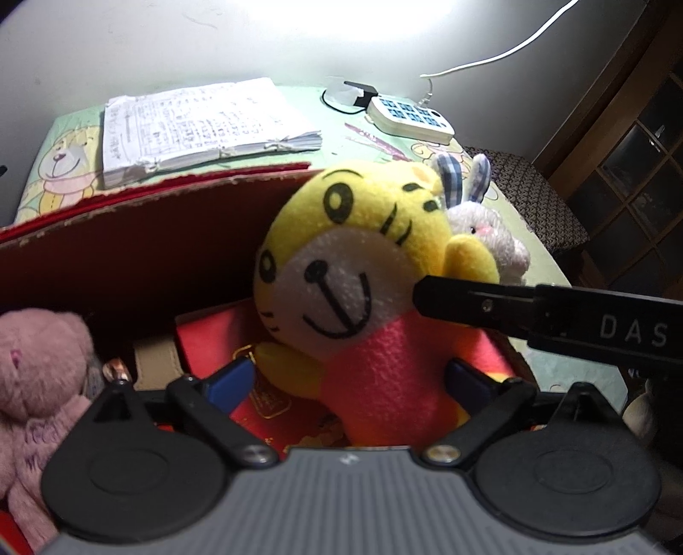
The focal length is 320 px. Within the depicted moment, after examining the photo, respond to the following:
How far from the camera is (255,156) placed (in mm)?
359

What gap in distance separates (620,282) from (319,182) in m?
1.60

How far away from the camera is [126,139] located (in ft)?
0.91

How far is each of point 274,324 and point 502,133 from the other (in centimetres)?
113.0

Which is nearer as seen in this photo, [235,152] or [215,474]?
[215,474]

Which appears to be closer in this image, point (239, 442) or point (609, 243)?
point (239, 442)

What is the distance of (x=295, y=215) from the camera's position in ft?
0.49

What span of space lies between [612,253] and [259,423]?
160.5 centimetres

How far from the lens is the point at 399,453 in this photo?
0.06 metres

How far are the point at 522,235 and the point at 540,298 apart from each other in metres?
0.47

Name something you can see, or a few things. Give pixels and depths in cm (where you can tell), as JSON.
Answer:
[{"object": "yellow tiger plush", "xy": [363, 273], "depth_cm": 13.6}, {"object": "pink bear", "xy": [39, 363]}, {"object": "red cardboard box", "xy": [150, 201], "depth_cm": 12.5}]

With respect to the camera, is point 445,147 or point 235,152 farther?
point 445,147

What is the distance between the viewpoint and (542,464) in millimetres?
49

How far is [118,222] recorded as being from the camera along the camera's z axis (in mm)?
120

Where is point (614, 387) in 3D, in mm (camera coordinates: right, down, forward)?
(427, 168, 364)

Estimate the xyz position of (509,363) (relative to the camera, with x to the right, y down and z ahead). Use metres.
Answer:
(0.081, 0.042, 0.147)

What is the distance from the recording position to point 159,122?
12.36 inches

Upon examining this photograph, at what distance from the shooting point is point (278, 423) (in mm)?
163
